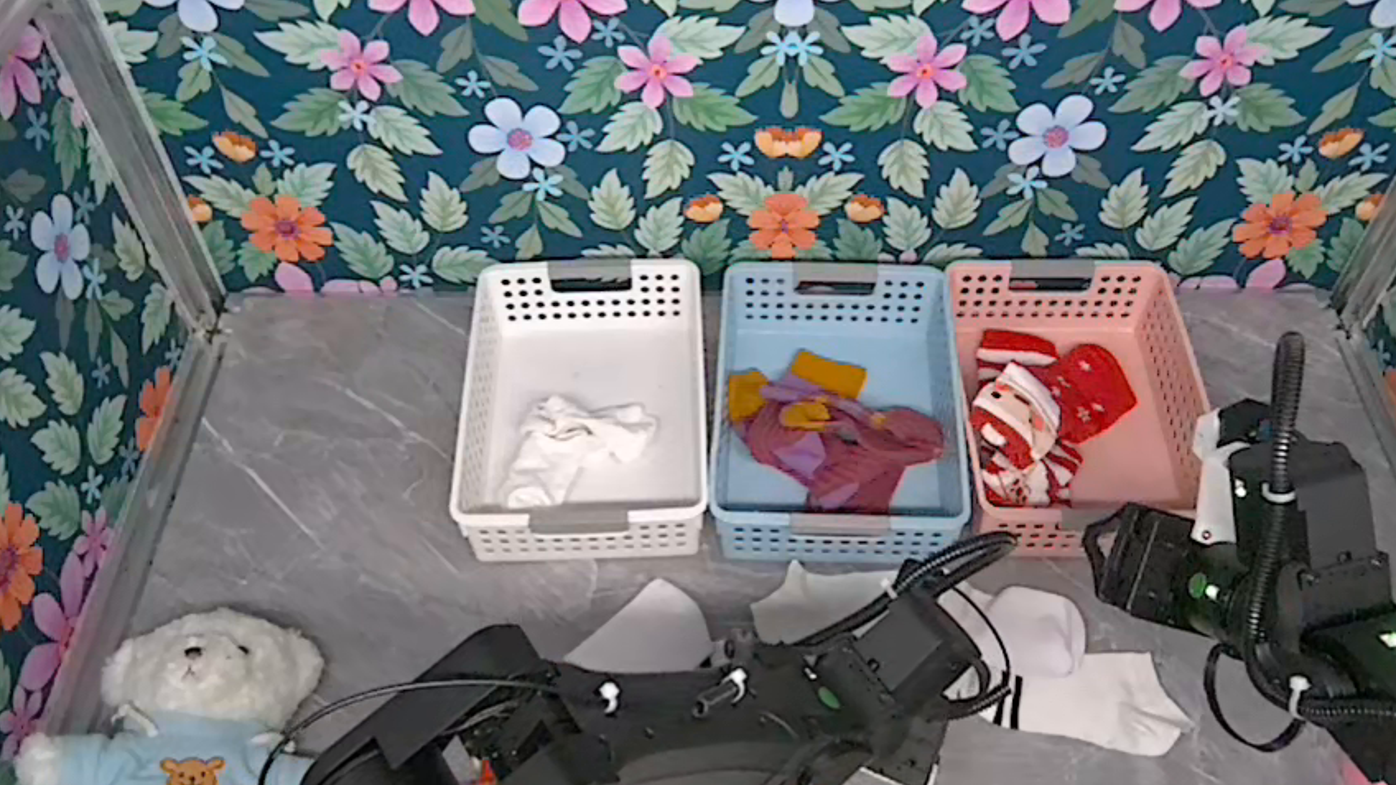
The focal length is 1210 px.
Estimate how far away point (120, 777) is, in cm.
81.8
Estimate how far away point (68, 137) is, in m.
1.040
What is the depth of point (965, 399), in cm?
103.4
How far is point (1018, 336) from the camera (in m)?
1.174
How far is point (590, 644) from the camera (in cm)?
97.3
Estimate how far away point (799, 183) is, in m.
1.166
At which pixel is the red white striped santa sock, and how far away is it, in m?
(1024, 456), 1.008 m
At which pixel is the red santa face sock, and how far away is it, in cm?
(1093, 390), 113.6 cm
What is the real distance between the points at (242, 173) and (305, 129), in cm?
9.0
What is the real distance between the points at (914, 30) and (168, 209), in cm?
71.5
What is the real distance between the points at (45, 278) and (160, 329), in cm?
20.3
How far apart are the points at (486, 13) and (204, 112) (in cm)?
28.9
